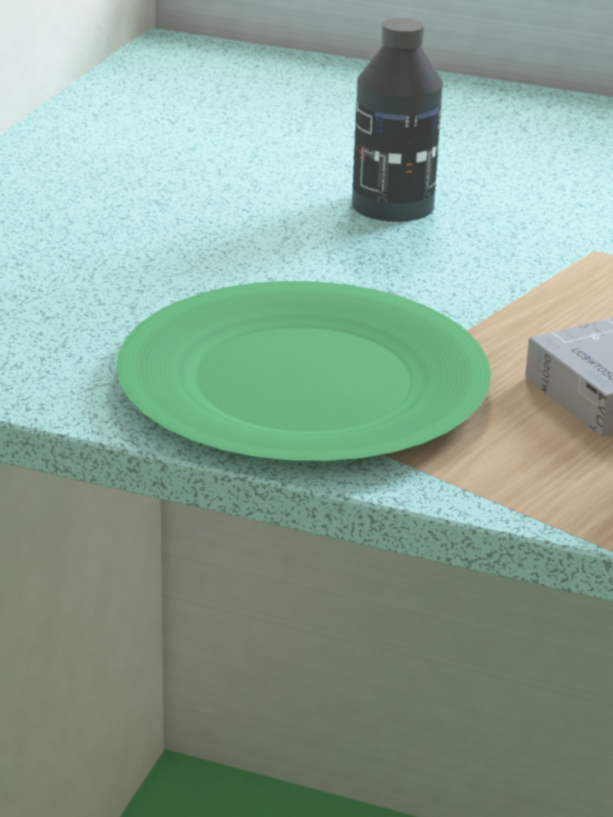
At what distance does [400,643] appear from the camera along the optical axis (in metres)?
2.018

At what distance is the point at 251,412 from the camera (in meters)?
1.134

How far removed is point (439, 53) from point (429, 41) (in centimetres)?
1.5

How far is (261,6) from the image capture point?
1.728m

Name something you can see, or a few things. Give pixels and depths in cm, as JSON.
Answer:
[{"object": "plate", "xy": [303, 370], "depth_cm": 118.1}]

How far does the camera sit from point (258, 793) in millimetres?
2150

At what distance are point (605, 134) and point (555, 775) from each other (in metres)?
0.782

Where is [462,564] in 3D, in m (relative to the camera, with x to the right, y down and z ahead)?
(0.088, 0.088, 1.054)

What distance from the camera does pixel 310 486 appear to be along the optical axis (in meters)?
1.072

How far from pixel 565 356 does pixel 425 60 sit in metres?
0.306

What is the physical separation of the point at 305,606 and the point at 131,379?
36.63 inches

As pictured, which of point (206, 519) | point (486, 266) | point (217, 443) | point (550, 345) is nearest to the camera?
point (217, 443)

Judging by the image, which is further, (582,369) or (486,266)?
(486,266)

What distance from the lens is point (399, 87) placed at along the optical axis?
52.90 inches

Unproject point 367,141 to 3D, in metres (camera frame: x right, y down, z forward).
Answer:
(0.045, -0.195, 1.371)

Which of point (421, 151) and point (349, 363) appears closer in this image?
point (349, 363)

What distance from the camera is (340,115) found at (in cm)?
157.8

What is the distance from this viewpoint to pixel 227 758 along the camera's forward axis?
218.5 cm
